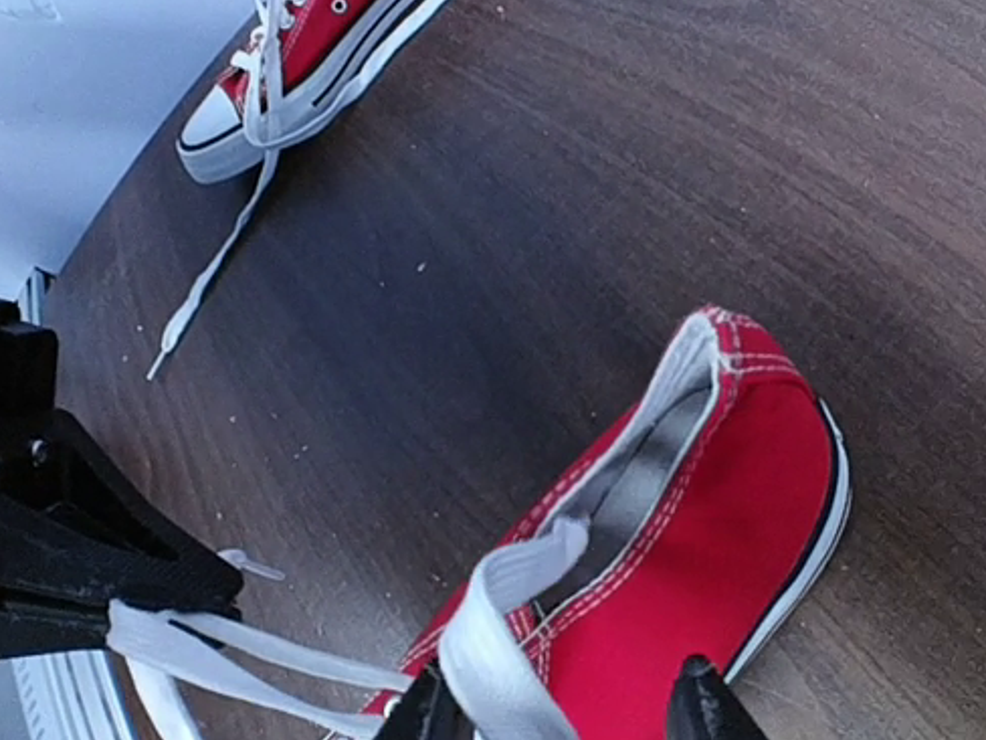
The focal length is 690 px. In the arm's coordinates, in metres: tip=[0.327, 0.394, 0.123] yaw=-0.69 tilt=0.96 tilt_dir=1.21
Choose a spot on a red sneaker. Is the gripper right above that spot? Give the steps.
Red sneaker: pixel (687, 534)
Going straight down, the gripper lands at: (566, 686)
Gap right in the picture ≈ 0.004 m
Gap up in the picture ≈ 0.032 m
Picture right, in the arm's axes = (cos(yaw), sin(yaw)) = (cos(-0.69), sin(-0.69)) = (0.771, -0.637)
Picture up, in the arm's axes = (-sin(yaw), cos(yaw)) = (0.637, 0.771)
Move = gap right · picture right + gap up · picture up = 0.004 · (0.771, -0.637) + 0.032 · (0.637, 0.771) = (0.023, 0.022) m
New position = tip + move = (0.327, 0.394) + (0.023, 0.022) = (0.350, 0.416) m
Length of the move = √(0.023² + 0.022²) = 0.032 m
Lined up (within 0.02 m)? 0.032 ≥ 0.02, so no
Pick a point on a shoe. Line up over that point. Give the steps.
Shoe: pixel (332, 5)
Going straight down, the gripper lands at: (566, 686)
Gap right in the picture ≈ -0.160 m
Gap up in the picture ≈ 0.321 m
Picture right, in the arm's axes = (cos(yaw), sin(yaw)) = (cos(-0.69), sin(-0.69)) = (0.771, -0.637)
Picture up, in the arm's axes = (-sin(yaw), cos(yaw)) = (0.637, 0.771)
Move = gap right · picture right + gap up · picture up = -0.160 · (0.771, -0.637) + 0.321 · (0.637, 0.771) = (0.081, 0.349) m
New position = tip + move = (0.327, 0.394) + (0.081, 0.349) = (0.408, 0.743) m
Length of the move = √(0.081² + 0.349²) = 0.358 m
Lined up to begin with (within 0.02 m)? 0.358 ≥ 0.02, so no
